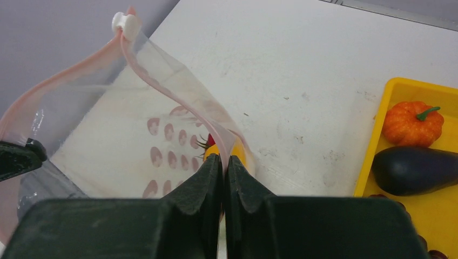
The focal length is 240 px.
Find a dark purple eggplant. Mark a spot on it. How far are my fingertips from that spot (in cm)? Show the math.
Where the fingertips would meet: pixel (222, 158), depth ≈ 14.9 cm
Dark purple eggplant: pixel (414, 170), depth ≈ 32.8 cm
Ahead = object depth − fingertip depth = 32.8 − 14.9 = 17.9 cm
Right of the fingertips ≈ 26.9 cm
Down from the fingertips ≈ 4.0 cm
Total distance = √(ahead² + right² + down²) = √(17.9² + 26.9² + 4.0²) = 32.6 cm
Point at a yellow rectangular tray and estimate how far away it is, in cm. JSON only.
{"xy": [431, 208], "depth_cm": 36.2}
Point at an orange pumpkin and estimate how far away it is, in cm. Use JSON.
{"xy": [414, 121], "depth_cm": 36.7}
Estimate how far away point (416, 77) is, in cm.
44.7
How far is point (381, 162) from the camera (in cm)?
35.4
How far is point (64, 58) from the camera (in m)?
0.55
